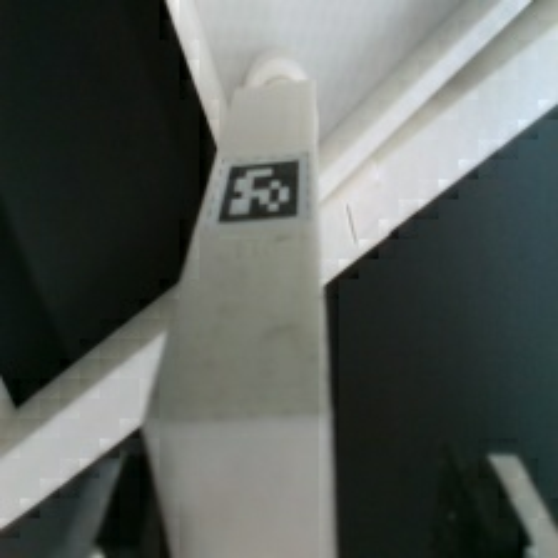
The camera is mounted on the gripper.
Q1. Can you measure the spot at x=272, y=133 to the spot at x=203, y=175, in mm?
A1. approx. 75 mm

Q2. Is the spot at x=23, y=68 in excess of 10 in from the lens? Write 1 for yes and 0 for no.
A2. 0

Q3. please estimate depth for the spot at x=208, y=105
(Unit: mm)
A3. approx. 165 mm

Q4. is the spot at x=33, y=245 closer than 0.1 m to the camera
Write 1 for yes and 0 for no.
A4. 0

